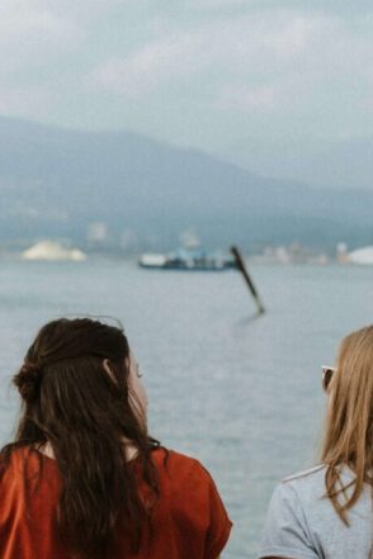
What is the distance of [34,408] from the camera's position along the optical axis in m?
3.02

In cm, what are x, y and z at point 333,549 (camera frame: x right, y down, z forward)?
(32, 60, 301)

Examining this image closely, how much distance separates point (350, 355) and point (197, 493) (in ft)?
1.49

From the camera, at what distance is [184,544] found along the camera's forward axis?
2998 millimetres

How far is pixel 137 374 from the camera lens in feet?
10.1

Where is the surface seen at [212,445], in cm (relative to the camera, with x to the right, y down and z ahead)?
(53, 339, 2797)

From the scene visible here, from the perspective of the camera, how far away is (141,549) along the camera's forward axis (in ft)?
9.64

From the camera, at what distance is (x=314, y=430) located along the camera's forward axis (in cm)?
3029

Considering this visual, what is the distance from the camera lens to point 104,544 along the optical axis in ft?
9.48

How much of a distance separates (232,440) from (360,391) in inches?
1026

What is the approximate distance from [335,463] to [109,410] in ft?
1.71

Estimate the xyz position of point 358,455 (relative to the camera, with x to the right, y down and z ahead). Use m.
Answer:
(0.38, 0.39, 3.01)

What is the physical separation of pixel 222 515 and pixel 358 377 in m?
0.43

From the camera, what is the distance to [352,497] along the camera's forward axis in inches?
118

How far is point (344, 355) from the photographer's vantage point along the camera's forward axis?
121 inches

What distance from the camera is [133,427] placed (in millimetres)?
2981

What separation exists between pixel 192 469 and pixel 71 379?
33 cm

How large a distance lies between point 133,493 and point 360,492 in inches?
20.1
